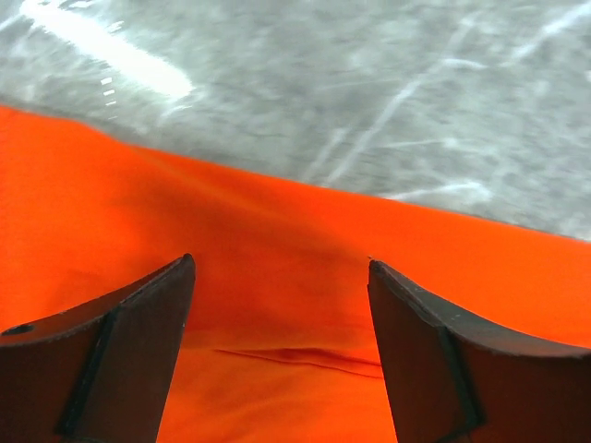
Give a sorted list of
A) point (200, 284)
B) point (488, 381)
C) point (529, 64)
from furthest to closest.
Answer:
point (529, 64), point (200, 284), point (488, 381)

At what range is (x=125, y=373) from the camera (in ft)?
0.300

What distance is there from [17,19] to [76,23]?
0.75 inches

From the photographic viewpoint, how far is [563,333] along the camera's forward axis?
0.922 feet

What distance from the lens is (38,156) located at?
0.460 feet

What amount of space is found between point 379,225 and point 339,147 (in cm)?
4.8

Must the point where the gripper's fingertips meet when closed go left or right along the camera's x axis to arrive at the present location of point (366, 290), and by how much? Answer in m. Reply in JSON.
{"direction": "right", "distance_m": 0.046}

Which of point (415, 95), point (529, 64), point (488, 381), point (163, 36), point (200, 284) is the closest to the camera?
point (488, 381)

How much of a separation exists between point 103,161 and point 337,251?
0.385ft

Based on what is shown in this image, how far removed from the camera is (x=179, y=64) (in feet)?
0.503

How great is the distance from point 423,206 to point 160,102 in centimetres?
15.2

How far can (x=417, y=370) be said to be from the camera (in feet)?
0.294

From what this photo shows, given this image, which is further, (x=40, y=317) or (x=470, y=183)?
(x=470, y=183)

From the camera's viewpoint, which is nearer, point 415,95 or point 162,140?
point 162,140

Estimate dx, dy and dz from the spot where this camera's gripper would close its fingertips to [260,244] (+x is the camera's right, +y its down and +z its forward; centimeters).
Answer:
(-1.0, -0.8, 2.6)

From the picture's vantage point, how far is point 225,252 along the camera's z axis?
171 mm

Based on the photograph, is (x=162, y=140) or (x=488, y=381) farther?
(x=162, y=140)

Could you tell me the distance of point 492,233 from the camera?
0.233 m

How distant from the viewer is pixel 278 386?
0.661 feet

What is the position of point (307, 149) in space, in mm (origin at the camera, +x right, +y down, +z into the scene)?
(7, -37, 181)

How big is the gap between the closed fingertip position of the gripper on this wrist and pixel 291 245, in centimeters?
3.3

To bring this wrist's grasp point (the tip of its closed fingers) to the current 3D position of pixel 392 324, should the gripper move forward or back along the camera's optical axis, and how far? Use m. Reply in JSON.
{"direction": "back", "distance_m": 0.037}

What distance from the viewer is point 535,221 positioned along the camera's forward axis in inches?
9.78

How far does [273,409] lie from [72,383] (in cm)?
15.7

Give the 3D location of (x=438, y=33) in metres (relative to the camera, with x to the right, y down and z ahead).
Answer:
(0.076, -0.101, 0.190)

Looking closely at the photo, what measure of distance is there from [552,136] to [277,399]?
0.241 m

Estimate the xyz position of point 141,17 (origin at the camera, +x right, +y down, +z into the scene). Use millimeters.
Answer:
(-62, -84, 145)
